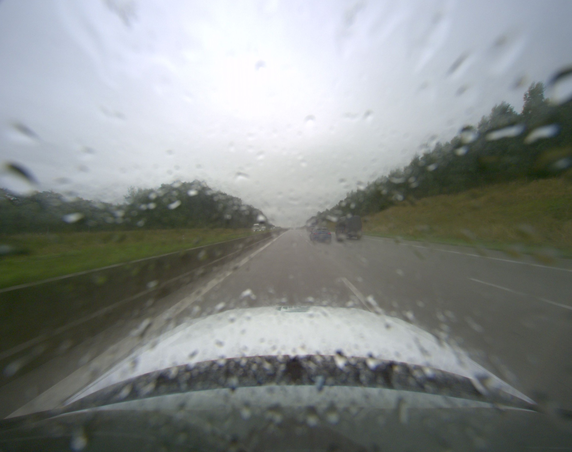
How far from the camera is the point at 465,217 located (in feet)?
75.3

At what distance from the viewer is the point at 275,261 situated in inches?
373

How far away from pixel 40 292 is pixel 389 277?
697 centimetres

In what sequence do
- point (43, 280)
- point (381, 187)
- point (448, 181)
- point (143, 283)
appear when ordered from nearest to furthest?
1. point (43, 280)
2. point (143, 283)
3. point (448, 181)
4. point (381, 187)

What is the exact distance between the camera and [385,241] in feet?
67.3

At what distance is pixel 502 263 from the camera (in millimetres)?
8222

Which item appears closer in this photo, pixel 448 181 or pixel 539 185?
pixel 539 185

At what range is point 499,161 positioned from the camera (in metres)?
35.9

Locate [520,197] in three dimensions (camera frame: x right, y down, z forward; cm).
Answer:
(2151, -246, 1997)

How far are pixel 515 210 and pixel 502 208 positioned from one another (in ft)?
4.41

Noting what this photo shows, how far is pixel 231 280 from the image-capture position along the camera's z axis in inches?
244

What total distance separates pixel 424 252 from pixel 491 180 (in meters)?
39.5

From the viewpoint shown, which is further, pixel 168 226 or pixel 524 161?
pixel 168 226

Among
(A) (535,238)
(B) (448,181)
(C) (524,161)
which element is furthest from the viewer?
(B) (448,181)

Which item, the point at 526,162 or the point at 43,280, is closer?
the point at 43,280

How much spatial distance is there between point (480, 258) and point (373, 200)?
183 feet

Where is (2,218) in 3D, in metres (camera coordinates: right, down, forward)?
(-36.97, -0.78, 27.55)

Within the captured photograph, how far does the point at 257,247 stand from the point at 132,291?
1237cm

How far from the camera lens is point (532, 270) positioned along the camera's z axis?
6.85 metres

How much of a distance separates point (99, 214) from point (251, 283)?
173 feet

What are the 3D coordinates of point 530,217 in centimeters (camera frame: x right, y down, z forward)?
(1797, -53, 1597)

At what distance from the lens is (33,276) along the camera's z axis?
8.95 feet

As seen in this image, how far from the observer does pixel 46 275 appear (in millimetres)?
2826
